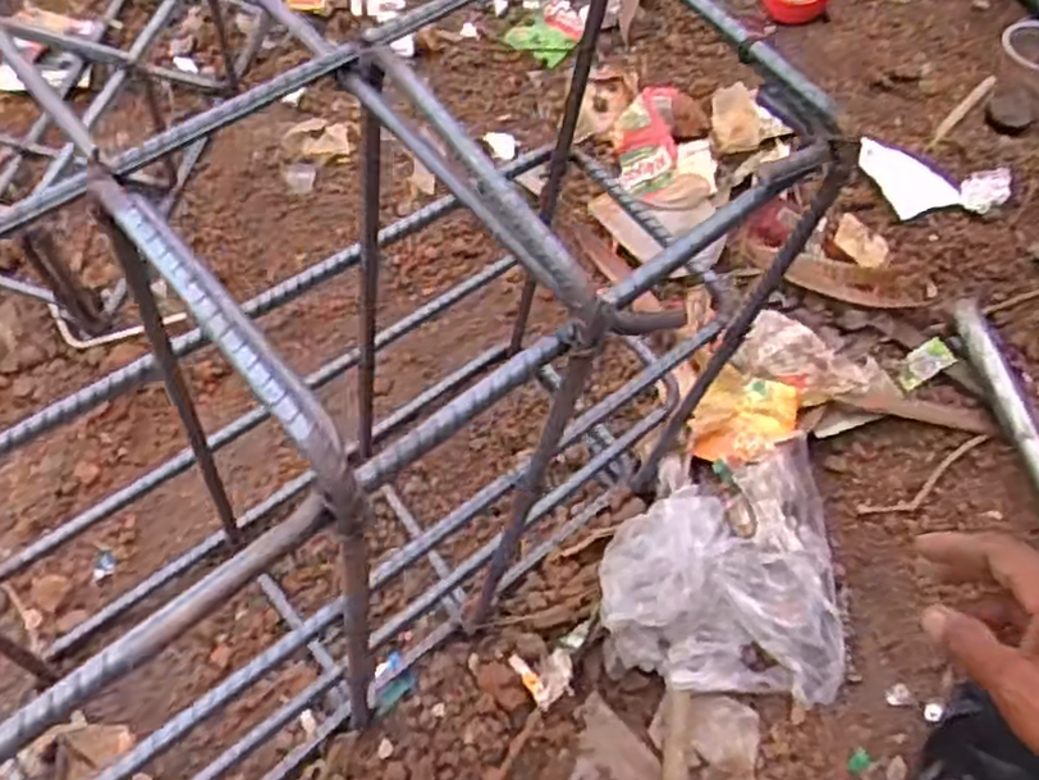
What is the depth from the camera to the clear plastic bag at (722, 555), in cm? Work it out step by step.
Edge pixels: (799, 437), (799, 705)
Real size parallel to the image plane ≈ 17.9 cm
Size in pixels = 705 - 437 = 268 px
Focal length ≈ 890 px
Depth = focal length · real size / size in pixels = 890 · 17.9 / 268 = 59.4 cm
